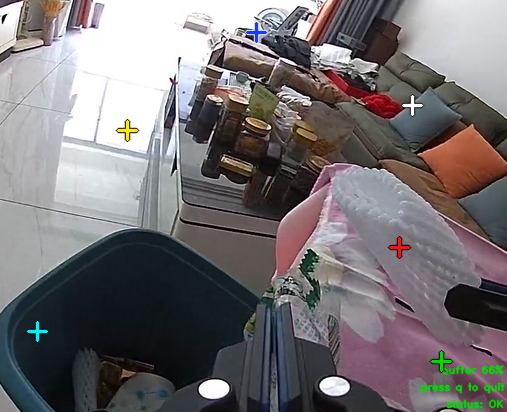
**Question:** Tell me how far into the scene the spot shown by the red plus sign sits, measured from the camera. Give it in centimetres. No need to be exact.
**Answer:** 19 cm

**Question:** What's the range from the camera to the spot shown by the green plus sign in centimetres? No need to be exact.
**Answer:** 25 cm

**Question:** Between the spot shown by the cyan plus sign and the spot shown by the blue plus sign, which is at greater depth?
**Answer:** the spot shown by the blue plus sign

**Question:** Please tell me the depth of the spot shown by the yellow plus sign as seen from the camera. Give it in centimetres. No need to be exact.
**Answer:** 180 cm

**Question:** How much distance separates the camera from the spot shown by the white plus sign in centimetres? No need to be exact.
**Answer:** 223 cm

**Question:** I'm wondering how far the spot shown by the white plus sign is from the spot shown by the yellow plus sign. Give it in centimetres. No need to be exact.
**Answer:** 177 cm

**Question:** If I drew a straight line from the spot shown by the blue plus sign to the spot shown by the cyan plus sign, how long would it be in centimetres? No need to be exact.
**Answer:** 338 cm

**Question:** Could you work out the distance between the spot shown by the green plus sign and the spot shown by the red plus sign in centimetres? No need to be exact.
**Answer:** 14 cm

